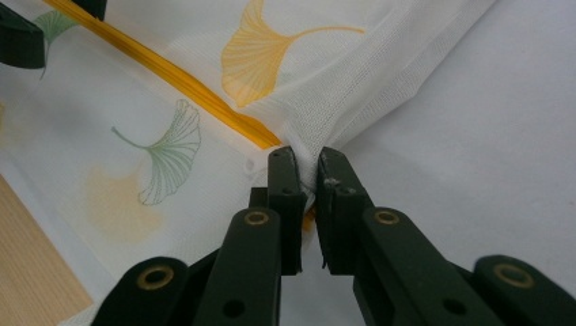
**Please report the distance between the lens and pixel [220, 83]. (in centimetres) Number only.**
15.7

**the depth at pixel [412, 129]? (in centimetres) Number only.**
13.2

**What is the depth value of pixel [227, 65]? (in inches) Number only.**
6.3

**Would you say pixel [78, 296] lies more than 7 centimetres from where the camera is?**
Yes

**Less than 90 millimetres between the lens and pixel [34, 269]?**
No

